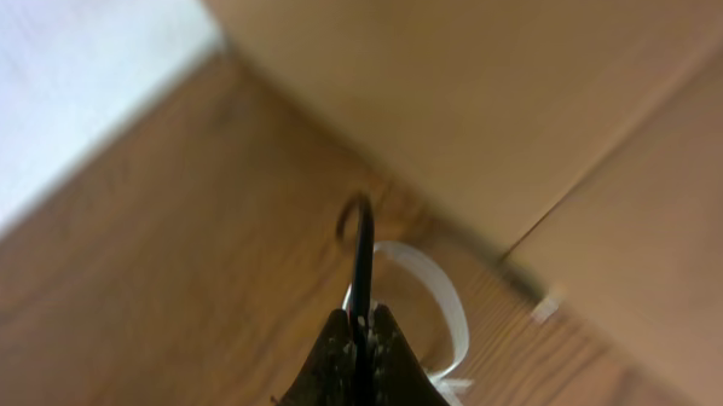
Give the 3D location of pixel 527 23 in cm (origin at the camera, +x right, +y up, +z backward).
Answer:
(6.4, 6.9, -15.2)

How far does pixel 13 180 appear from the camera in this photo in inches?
15.41

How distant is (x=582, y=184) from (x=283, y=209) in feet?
0.898

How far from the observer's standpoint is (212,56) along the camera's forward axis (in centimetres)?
47.8

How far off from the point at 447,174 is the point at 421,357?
154 millimetres

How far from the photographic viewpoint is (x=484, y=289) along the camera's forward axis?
13.54 inches

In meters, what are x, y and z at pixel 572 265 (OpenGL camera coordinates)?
(0.145, -0.043, -0.272)

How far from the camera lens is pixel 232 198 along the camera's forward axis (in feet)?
1.340

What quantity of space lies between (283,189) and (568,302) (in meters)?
0.281

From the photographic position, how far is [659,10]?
11.7 cm

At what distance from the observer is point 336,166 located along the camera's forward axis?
40.7 cm

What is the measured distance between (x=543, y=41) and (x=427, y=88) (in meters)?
0.090

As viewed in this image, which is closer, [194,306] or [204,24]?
[194,306]

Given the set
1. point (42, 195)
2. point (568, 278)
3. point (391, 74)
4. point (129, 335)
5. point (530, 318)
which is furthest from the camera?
point (42, 195)

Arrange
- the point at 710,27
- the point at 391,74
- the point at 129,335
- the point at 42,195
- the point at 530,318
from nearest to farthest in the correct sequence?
1. the point at 710,27
2. the point at 391,74
3. the point at 530,318
4. the point at 129,335
5. the point at 42,195

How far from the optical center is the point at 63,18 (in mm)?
340

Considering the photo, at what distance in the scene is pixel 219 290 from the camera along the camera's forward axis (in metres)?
0.375

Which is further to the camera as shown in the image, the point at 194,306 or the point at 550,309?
the point at 194,306

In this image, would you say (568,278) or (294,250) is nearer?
(568,278)

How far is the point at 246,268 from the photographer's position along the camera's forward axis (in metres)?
0.379

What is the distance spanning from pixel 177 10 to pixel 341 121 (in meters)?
0.220

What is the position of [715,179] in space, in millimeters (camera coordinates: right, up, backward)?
(131, 9, -148)

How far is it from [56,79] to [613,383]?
557 millimetres
